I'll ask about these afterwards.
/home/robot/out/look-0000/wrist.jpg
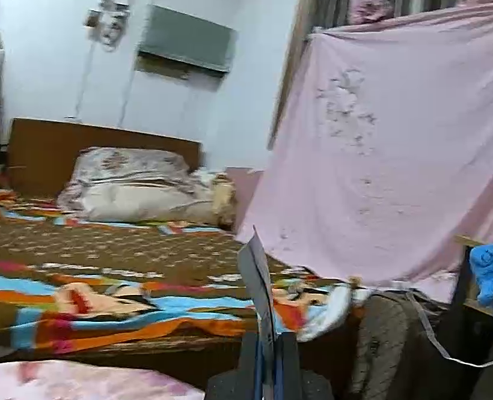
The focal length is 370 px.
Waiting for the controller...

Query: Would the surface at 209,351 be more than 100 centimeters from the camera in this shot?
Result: no
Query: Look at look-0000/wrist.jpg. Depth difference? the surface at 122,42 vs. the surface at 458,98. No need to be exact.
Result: Just about 130 centimeters.
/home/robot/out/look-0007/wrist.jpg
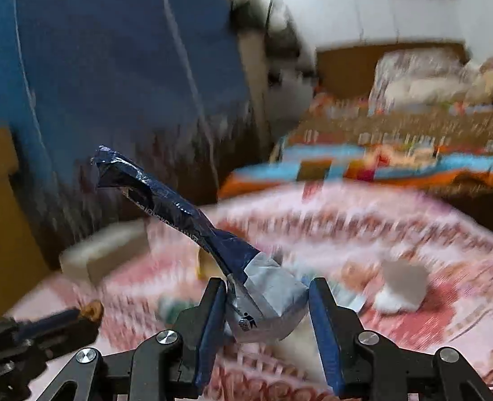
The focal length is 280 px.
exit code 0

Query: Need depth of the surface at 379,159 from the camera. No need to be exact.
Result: Estimated at 78 centimeters.
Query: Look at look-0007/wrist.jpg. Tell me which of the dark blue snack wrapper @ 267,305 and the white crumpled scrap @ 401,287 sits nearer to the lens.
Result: Looks like the dark blue snack wrapper.
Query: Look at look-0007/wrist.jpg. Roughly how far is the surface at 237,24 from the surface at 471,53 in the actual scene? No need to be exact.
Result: It comes to 201 centimeters.
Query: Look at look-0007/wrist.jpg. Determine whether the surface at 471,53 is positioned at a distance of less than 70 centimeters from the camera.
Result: no
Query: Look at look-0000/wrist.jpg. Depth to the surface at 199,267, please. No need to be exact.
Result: 132 centimeters.
